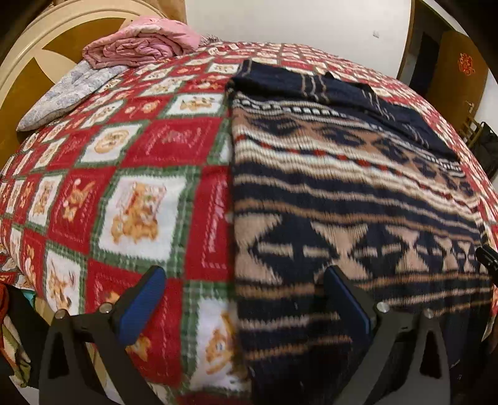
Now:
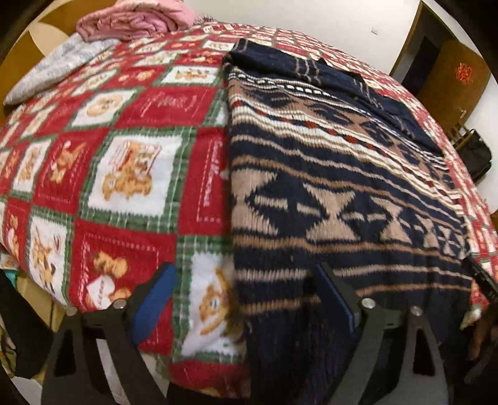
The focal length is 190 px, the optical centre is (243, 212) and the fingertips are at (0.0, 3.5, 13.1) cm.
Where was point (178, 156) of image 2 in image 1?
[182, 199]
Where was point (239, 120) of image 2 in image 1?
[242, 158]
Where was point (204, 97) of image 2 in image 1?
[208, 130]
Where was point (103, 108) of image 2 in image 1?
[110, 145]
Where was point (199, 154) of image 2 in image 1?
[203, 196]
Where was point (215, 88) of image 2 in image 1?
[219, 117]
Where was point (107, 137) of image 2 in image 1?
[114, 177]
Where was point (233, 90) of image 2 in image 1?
[236, 122]
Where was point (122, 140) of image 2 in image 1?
[128, 181]
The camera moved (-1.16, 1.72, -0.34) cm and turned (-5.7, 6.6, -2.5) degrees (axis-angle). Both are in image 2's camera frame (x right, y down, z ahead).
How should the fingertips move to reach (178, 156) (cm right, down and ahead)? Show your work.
In image 1: (182, 199)
Lens distortion: too large to triangulate
Estimated depth ≈ 13.8 cm
Right of the camera ≈ -5.1 cm
Down from the camera ≈ -4.4 cm
Offset = (right, down, depth) - fingertips = (-5.1, -4.4, 13.8) - (0.0, 3.5, 13.1) = (-5.1, -7.9, 0.7) cm
If I closed now, would that point be between the fingertips? no
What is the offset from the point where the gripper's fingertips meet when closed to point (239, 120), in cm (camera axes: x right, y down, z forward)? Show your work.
In image 1: (242, 158)
Lens distortion: small
Without the rotation = (242, 158) rotated by (5.7, -6.6, 2.5) degrees = (222, 136)
Parallax in x = 222 - 239 = -17 px
Pixels from centre = 222 - 243 = -21 px
Depth = (focal length × move right - pixels from centre × move ahead) / parallax = (190 × (-1.16) - (-21) × (-0.34)) / (-17) = (-220.4 - 7.14) / (-17) = -227.54 / (-17) = 13.4 cm
Right of the camera ≈ -0.3 cm
Down from the camera ≈ -7.1 cm
Offset = (right, down, depth) - fingertips = (-0.3, -7.1, 13.4) - (0.0, 3.5, 13.1) = (-0.3, -10.6, 0.3) cm
If I closed now, would that point be between the fingertips? no
